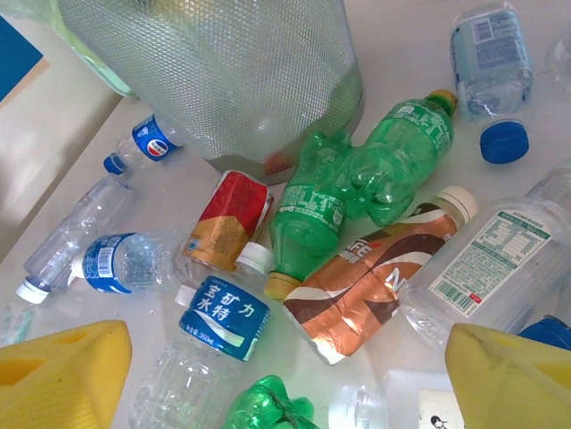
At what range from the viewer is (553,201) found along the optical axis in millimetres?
224

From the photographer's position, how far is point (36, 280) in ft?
1.384

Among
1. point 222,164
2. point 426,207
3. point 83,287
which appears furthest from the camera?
point 83,287

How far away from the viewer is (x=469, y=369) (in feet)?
0.277

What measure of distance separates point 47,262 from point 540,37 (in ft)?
1.965

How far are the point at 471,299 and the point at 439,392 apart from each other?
52 millimetres

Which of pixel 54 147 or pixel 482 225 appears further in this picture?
pixel 54 147

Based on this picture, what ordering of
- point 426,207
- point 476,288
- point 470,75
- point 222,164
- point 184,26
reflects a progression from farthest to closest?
point 222,164
point 470,75
point 426,207
point 184,26
point 476,288

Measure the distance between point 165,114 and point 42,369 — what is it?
0.302 meters

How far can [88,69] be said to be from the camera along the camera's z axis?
69.2cm

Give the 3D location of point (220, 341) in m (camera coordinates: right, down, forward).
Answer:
(-0.047, 0.092, 0.256)

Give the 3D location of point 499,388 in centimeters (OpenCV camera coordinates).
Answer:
(4.5, 3.6, 7.3)

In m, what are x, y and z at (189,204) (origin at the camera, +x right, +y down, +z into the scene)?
(-0.119, -0.012, 0.438)

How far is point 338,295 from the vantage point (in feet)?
0.754

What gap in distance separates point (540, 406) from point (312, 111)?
29.9cm

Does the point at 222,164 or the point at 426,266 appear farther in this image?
the point at 222,164

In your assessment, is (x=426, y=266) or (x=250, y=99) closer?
(x=426, y=266)

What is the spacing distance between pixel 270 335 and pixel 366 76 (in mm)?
320

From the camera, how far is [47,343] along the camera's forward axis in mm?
76

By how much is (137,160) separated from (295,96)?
0.979 ft

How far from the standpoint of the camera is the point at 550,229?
0.658 ft

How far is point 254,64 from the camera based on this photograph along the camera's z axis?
274mm

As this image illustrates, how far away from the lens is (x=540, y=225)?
0.203 m
